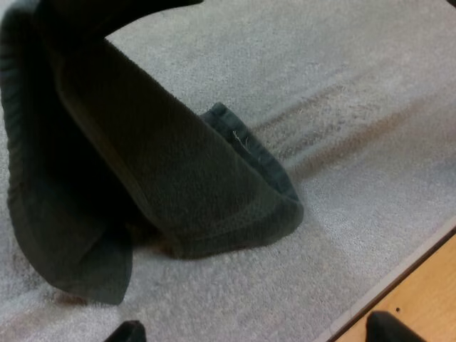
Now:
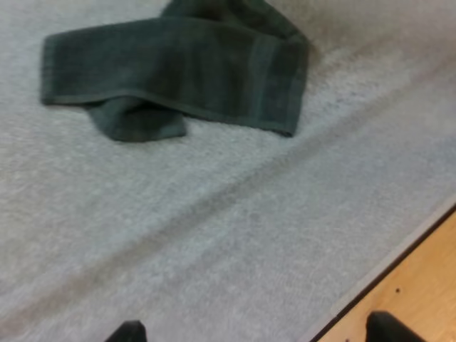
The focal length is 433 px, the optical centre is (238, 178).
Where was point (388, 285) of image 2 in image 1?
[388, 304]
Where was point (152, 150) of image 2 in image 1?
hidden
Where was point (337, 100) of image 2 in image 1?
[339, 122]
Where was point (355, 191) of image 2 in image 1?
[356, 211]
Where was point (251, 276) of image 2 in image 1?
[252, 293]
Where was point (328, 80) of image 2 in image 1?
[330, 103]
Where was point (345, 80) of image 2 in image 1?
[347, 103]
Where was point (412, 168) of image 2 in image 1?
[413, 189]
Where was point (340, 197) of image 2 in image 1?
[342, 216]
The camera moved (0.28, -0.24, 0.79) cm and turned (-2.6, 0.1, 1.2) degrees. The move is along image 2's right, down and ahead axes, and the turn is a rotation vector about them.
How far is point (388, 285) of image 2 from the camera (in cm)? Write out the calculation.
Match in image 1: (388, 304)
Lens distortion: small
Corrected for the turn = (388, 304) rotated by (2.6, -0.1, -1.2) degrees = (388, 280)
Parallax in y = 280 - 285 = -5 px, too small to triangulate
Estimated depth ≈ 38.9 cm
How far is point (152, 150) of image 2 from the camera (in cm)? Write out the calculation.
Match in image 1: hidden, so can't triangulate
Estimated depth ≈ 41.6 cm
